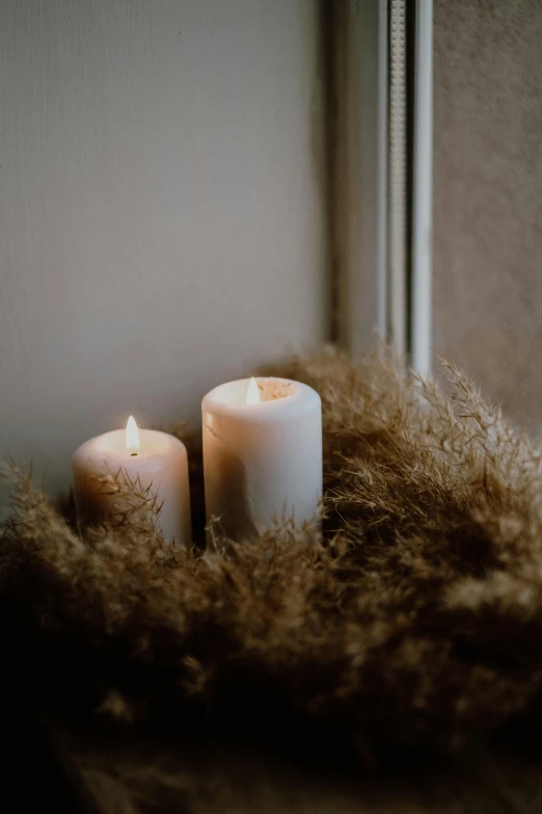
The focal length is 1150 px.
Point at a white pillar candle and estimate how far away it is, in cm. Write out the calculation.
Position in the image: (262, 453)
Opposite edges: (255, 534), (268, 378)
Size in pixels = √((268 − 255)² + (534 − 378)²) = 157 px
Real size ≈ 9.3 cm
Depth = focal length × real size ÷ size in pixels = 1150 × 9.3 ÷ 157 = 68.1 cm
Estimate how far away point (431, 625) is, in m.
0.578
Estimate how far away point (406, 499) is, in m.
0.654
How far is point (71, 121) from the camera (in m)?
0.722
